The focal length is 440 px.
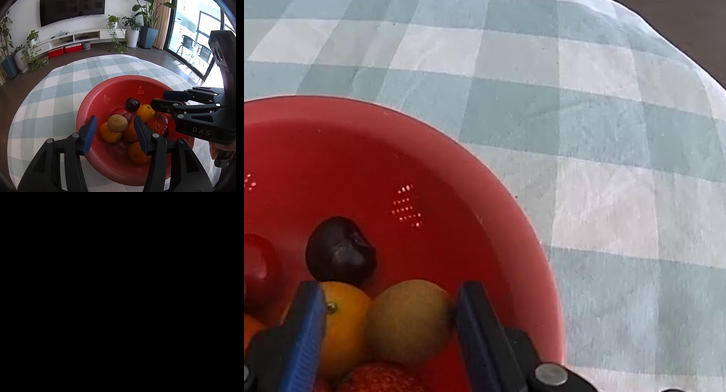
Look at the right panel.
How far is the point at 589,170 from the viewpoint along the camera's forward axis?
22.2cm

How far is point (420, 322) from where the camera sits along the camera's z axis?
11.8 centimetres

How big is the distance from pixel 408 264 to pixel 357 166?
0.045 meters

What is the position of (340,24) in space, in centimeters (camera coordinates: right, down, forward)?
(-10.3, -12.7, 29.0)

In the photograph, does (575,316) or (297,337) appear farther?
(575,316)

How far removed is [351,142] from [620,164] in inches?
5.52

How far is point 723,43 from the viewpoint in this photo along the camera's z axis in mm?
1188

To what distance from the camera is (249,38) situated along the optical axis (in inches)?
10.98

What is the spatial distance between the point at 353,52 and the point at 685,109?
222mm

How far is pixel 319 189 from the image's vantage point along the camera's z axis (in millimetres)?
175

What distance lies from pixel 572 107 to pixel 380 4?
17.1 cm

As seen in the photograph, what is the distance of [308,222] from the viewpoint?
0.180 m

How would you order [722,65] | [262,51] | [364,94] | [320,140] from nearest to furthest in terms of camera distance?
[320,140] < [364,94] < [262,51] < [722,65]

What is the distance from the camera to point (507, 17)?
30.1cm

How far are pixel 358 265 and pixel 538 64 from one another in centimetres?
17.6

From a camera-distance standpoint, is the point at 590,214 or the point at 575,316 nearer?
the point at 575,316

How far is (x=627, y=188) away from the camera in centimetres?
21.7

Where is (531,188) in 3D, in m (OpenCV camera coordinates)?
(0.023, -0.003, 0.213)

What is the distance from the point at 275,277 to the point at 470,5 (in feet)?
0.803

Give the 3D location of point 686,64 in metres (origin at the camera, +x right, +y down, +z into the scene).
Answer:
(0.153, -0.093, 0.287)

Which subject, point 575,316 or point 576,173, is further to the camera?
point 576,173

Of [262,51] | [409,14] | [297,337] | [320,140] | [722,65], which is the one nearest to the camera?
[297,337]

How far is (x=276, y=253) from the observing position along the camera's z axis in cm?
17.7
